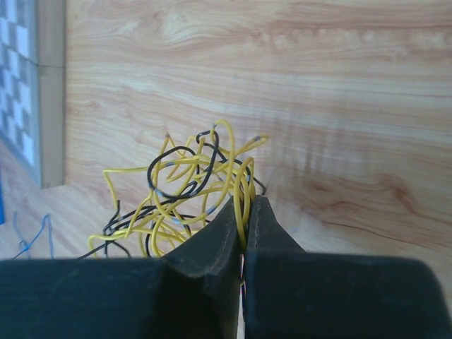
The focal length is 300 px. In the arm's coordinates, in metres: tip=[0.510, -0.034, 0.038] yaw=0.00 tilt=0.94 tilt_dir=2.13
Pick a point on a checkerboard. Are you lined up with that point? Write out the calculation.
Checkerboard: pixel (1, 18)
Going straight down, the gripper lands at: (269, 196)
Gap right in the image ≈ -0.357 m
Gap up in the image ≈ 0.167 m
Image right, in the arm's axes = (cos(yaw), sin(yaw)) = (cos(0.00), sin(0.00)) = (1.000, 0.000)
Image up, in the arm's axes = (-sin(yaw), cos(yaw)) = (0.000, 1.000)
Move = gap right × image right + gap up × image up = -0.357 × (1.000, 0.000) + 0.167 × (0.000, 1.000) = (-0.357, 0.167) m
New position = tip + move = (0.510, -0.034) + (-0.357, 0.167) = (0.153, 0.133) m
Distance to move = √((-0.357)² + 0.167²) = 0.394 m
Lined up (within 0.02 m)? 0.394 ≥ 0.02, so no
